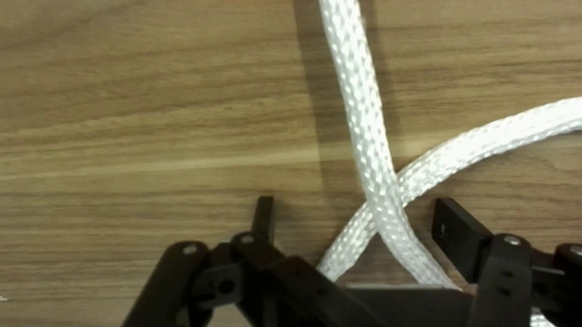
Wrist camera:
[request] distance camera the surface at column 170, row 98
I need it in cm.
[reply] 15 cm.
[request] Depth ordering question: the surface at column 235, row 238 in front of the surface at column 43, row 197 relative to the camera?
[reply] Yep.
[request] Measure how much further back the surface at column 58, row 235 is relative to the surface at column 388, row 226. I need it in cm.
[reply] 3 cm.
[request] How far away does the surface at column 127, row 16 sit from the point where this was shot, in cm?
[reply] 14 cm.
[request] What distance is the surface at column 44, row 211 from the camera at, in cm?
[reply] 17 cm.
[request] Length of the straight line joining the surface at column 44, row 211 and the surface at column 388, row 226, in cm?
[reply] 17 cm.
